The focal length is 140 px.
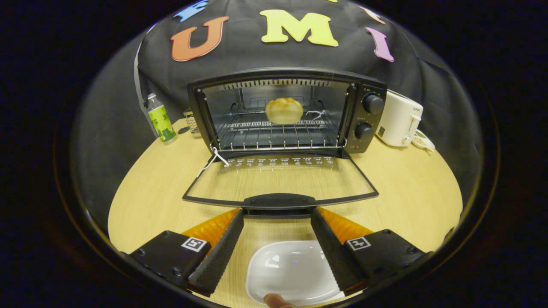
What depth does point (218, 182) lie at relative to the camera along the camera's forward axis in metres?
0.242

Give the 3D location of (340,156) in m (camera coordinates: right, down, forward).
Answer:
(0.129, -0.008, 0.266)

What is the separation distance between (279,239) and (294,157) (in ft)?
0.619

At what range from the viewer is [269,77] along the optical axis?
159 mm

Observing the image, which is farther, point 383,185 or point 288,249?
point 383,185

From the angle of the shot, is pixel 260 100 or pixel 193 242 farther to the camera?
pixel 260 100

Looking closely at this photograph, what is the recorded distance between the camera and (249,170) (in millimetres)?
266

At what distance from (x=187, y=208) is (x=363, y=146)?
1.178ft

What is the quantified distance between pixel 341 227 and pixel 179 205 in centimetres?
25.3

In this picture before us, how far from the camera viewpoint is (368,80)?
0.485ft

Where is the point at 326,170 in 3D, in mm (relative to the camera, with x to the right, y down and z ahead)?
(95, 22, 257)

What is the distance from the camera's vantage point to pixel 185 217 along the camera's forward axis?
0.581ft

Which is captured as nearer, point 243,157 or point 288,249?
point 288,249

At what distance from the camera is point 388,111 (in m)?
0.255

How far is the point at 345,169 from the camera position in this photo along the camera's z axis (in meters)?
0.256

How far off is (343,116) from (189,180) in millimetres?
326

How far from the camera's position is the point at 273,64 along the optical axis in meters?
0.431
